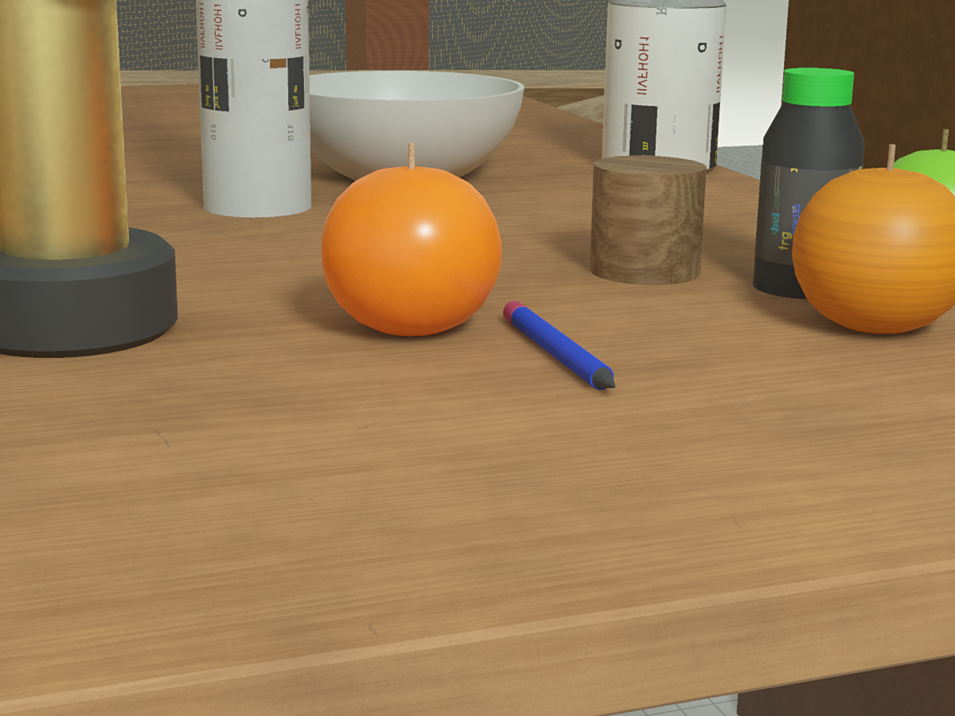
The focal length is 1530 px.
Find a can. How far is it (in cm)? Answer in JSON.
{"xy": [664, 79], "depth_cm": 94.0}
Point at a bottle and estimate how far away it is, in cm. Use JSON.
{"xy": [801, 166], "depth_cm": 66.4}
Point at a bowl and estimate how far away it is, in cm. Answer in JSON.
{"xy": [394, 123], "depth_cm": 87.2}
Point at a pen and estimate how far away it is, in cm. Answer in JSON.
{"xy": [559, 346], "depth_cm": 57.8}
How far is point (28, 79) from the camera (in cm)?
56.3
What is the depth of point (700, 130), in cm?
95.5
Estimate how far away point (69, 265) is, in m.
0.574
